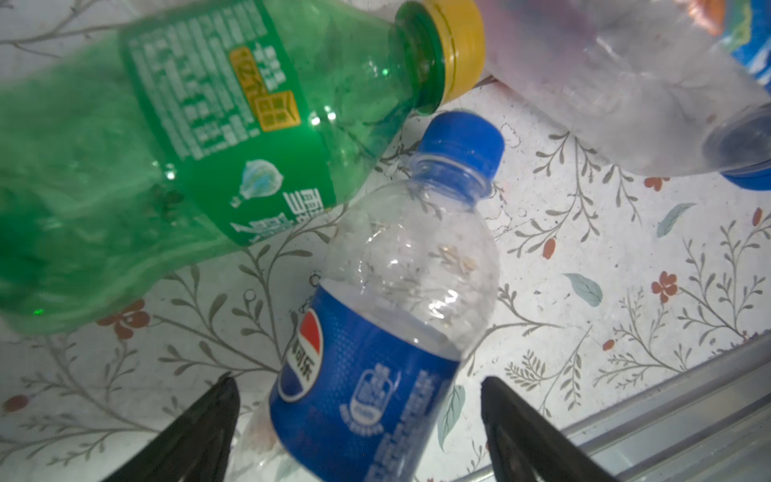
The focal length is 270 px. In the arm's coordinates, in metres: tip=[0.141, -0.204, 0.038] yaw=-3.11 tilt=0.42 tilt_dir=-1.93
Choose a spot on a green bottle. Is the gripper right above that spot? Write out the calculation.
Green bottle: at (209, 146)
Where the gripper would land: (360, 395)
Offset right in the image ≈ -0.037 m
Offset up in the image ≈ 0.072 m
Image right, in the arm's axes = (cos(yaw), sin(yaw)) = (cos(-3.11), sin(-3.11)) = (-1.000, -0.032)
Image up, in the arm's axes = (-sin(yaw), cos(yaw)) = (0.032, -1.000)
Move = offset right * image right + offset up * image up = -0.037 * (-1.000, -0.032) + 0.072 * (0.032, -1.000) = (0.039, -0.071) m
Goal = tip + move = (0.141, -0.204) + (0.039, -0.071) = (0.180, -0.275) m
Distance to move = sqrt(0.039^2 + (-0.071)^2) = 0.081 m
Lined up (within 0.02 m)? 0.081 >= 0.02, so no
